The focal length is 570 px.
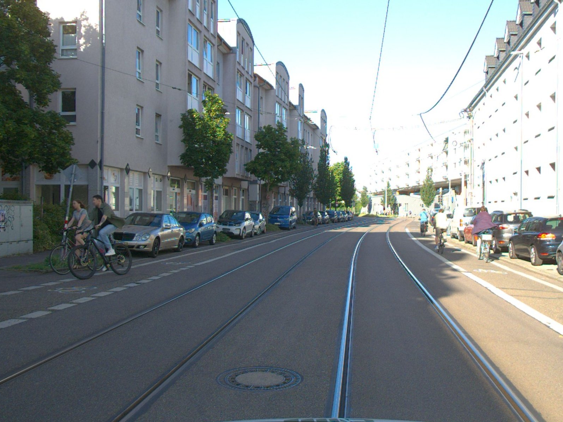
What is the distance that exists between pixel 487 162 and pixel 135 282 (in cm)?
3716

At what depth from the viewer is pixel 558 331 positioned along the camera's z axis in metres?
7.43

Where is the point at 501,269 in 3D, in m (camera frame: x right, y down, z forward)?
(6.22, 1.58, 15.85)

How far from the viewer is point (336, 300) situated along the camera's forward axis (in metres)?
9.75

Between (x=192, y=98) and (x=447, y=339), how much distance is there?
2850 centimetres

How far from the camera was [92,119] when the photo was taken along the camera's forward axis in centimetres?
2409

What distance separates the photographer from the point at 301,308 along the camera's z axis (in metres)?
8.88

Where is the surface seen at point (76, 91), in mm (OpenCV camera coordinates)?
(-8677, -4808, 24300)

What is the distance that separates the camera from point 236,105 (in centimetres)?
4283

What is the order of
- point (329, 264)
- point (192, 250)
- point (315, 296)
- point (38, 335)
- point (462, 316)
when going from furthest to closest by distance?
1. point (192, 250)
2. point (329, 264)
3. point (315, 296)
4. point (462, 316)
5. point (38, 335)

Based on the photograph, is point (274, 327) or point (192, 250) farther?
point (192, 250)

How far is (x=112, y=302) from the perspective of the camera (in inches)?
373

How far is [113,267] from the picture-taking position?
1366 cm

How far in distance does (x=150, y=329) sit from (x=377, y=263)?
33.4 feet

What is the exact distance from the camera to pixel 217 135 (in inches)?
1190

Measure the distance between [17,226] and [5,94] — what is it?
19.7ft

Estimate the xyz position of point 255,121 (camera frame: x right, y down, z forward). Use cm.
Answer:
(-239, -796, 5293)

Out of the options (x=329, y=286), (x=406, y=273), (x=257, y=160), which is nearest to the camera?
(x=329, y=286)

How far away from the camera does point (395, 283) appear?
1187cm

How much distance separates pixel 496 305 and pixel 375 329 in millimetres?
3011

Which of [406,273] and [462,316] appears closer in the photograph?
[462,316]

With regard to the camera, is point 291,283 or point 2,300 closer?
point 2,300

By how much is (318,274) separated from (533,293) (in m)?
4.79
